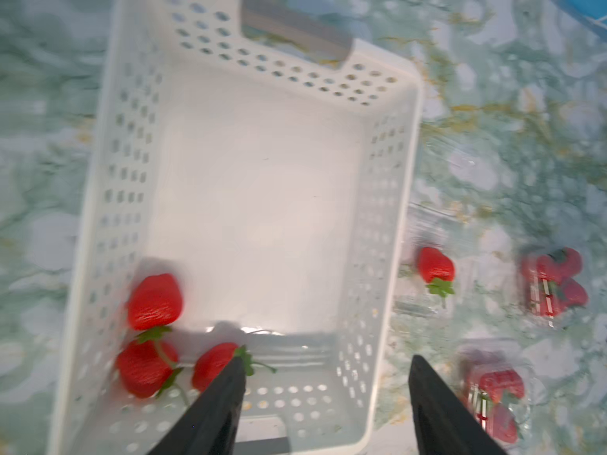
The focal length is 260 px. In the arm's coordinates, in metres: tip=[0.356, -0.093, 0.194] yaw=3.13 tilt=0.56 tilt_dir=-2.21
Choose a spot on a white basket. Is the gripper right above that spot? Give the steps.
White basket: at (251, 175)
Going straight down, the gripper lands at: (260, 271)
Error right in the picture ≈ -0.007 m
Error up in the picture ≈ 0.090 m
Picture right, in the arm's axes = (cos(yaw), sin(yaw)) = (cos(3.13), sin(3.13)) = (-1.000, 0.012)
Picture up, in the arm's axes = (-sin(yaw), cos(yaw)) = (-0.012, -1.000)
Move = error right × picture right + error up × picture up = -0.007 × (-1.000, 0.012) + 0.090 × (-0.012, -1.000) = (0.006, -0.090) m
New position = tip + move = (0.356, -0.093) + (0.006, -0.090) = (0.362, -0.183) m
Distance to move = √(0.006² + (-0.090)²) = 0.090 m
Lined up (within 0.02 m)? 0.090 ≥ 0.02, so no
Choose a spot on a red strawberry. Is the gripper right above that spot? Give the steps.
Red strawberry: at (154, 306)
Going straight down, the gripper lands at: (260, 271)
Error right in the picture ≈ -0.090 m
Error up in the picture ≈ -0.019 m
Picture right, in the arm's axes = (cos(yaw), sin(yaw)) = (cos(3.13), sin(3.13)) = (-1.000, 0.012)
Picture up, in the arm's axes = (-sin(yaw), cos(yaw)) = (-0.012, -1.000)
Move = error right × picture right + error up × picture up = -0.090 × (-1.000, 0.012) + (-0.019) × (-0.012, -1.000) = (0.090, 0.018) m
New position = tip + move = (0.356, -0.093) + (0.090, 0.018) = (0.446, -0.075) m
Distance to move = √(0.090² + 0.018²) = 0.092 m
Lined up (within 0.02 m)? 0.092 ≥ 0.02, so no
